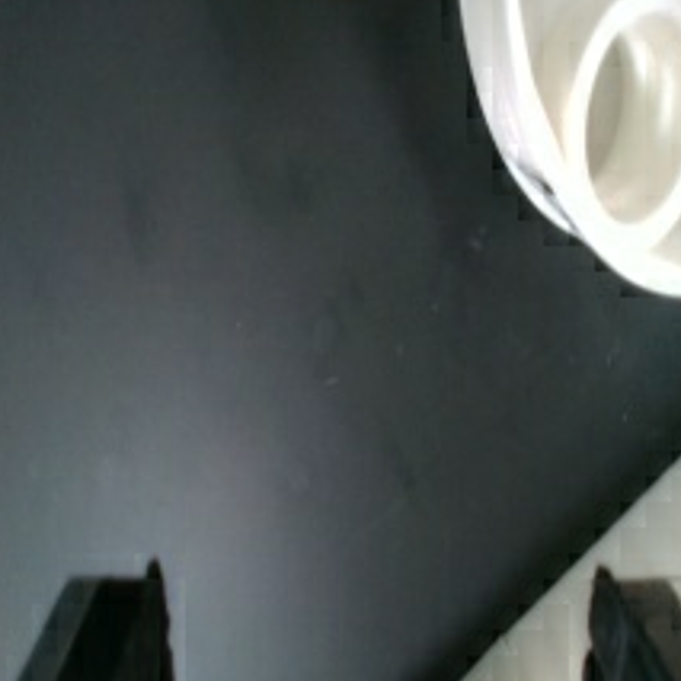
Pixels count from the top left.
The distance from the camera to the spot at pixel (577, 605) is 160 millimetres.
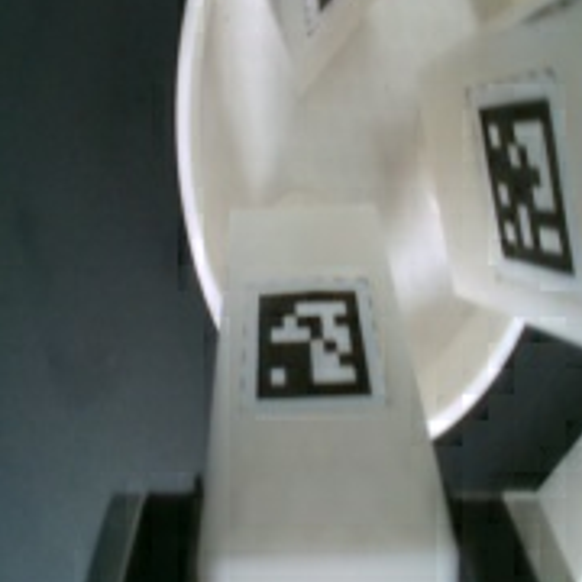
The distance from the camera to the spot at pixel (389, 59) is 153 millimetres.
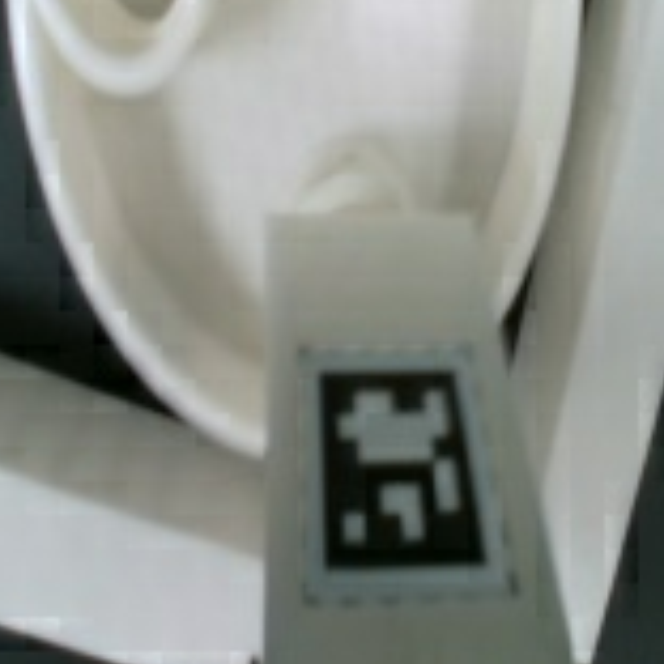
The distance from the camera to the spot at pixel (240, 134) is 149 millimetres.
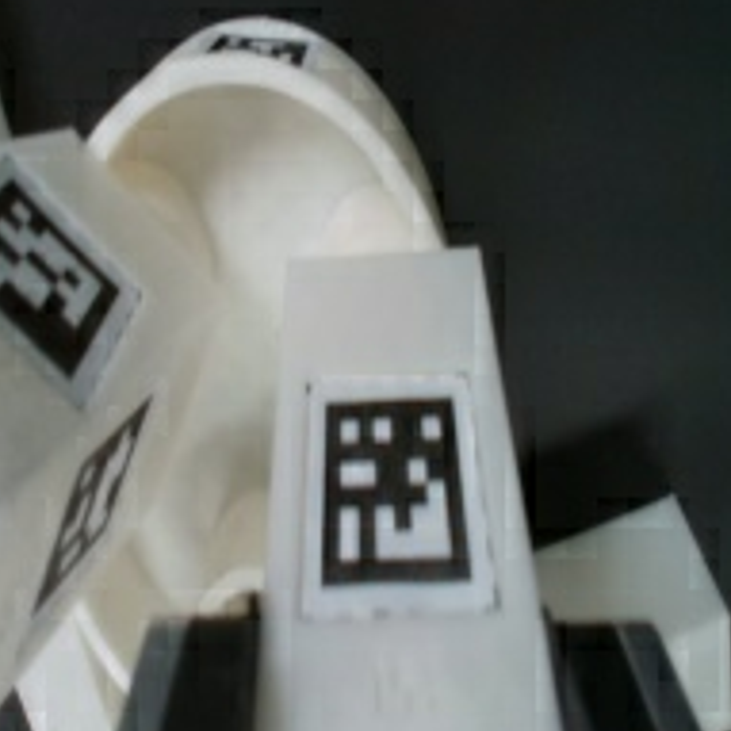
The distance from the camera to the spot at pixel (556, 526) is 173 millimetres.
